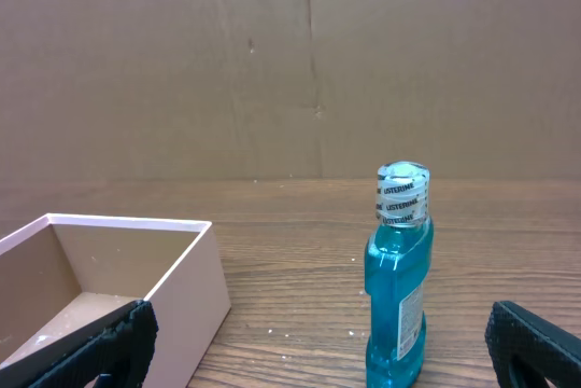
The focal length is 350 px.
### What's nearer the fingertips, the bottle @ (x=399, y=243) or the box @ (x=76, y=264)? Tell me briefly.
The bottle is closer.

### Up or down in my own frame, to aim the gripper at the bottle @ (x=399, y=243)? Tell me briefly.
It's down in the gripper's frame.

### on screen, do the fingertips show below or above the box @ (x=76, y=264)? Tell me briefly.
The fingertips appear below the box @ (x=76, y=264) in the picture.

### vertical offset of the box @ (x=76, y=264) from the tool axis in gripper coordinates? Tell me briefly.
Move the gripper 0.155 m down.

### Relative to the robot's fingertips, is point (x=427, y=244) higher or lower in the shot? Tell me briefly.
In the shot, point (x=427, y=244) appears higher than the robot's fingertips.

